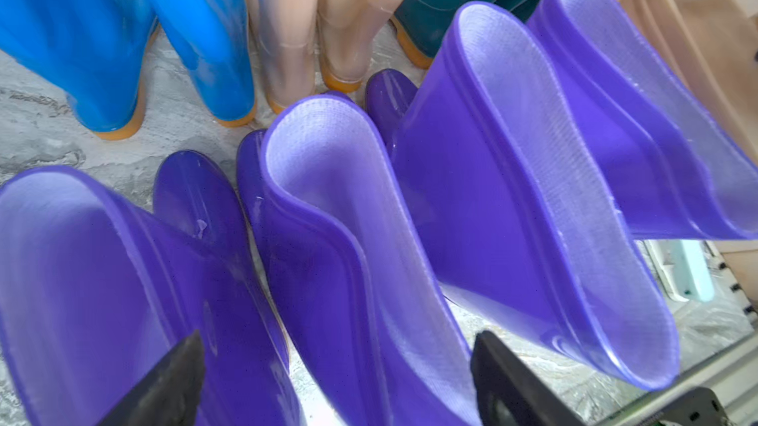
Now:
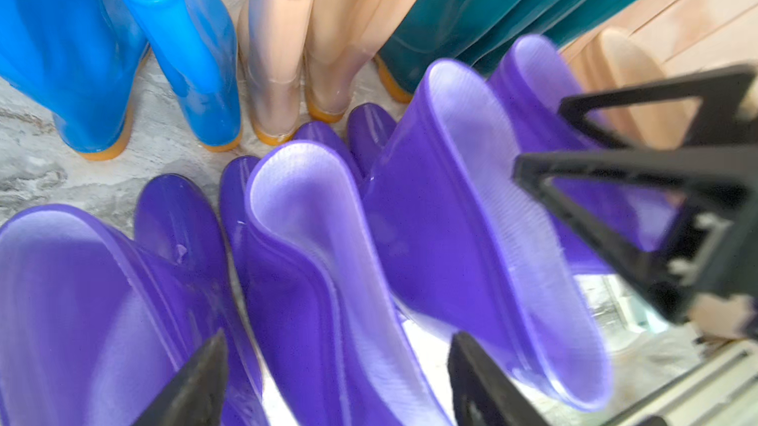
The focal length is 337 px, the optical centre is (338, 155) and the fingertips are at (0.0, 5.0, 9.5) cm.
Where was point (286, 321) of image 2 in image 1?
[311, 294]
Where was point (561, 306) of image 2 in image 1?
[616, 274]
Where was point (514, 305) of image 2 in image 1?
[565, 273]
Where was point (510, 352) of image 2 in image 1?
[561, 326]
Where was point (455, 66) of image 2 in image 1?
[489, 8]
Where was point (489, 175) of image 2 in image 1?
[529, 131]
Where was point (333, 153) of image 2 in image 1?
[357, 109]
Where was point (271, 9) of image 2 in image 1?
out of view
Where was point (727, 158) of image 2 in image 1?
out of view
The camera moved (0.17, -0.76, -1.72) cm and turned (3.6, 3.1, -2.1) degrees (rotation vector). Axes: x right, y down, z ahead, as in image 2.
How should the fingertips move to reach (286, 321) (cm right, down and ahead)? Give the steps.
In image 1: (311, 294)
Lens distortion: small
With the camera's turn undone = (311, 294) rotated by (-3.6, -3.1, 2.1) degrees = (286, 319)
Disparity in y = 319 - 321 = -2 px, too small to triangulate
Depth ≈ 16.2 cm
Right of the camera ≈ -2.5 cm
Down from the camera ≈ 7.4 cm
From the fingertips = (right, down, depth) - fingertips = (-2.5, 7.4, 16.2) - (0.0, 5.0, 9.5) = (-2.5, 2.4, 6.7) cm
Would closing now pinch that exact spot? no
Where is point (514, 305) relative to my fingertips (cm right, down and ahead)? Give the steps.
In image 1: (565, 273)
Lens distortion: small
With the camera's turn undone = (565, 273) rotated by (-3.6, -3.1, 2.1) degrees = (540, 301)
Disparity in x = 540 - 514 = 26 px
Pixels from centre = 540 - 338 = 202 px
Depth = (focal length · move right - pixels from centre · move ahead) / disparity = (337 · 0.17 - 202 · (-1.72)) / 26 = (57.29 - (-347.44)) / 26 = 404.73 / 26 = 15.6 cm
Right of the camera ≈ 8.2 cm
Down from the camera ≈ 6.4 cm
From the fingertips = (right, down, depth) - fingertips = (8.2, 6.4, 15.6) - (0.0, 5.0, 9.5) = (8.2, 1.4, 6.1) cm
Would closing now pinch that exact spot? no
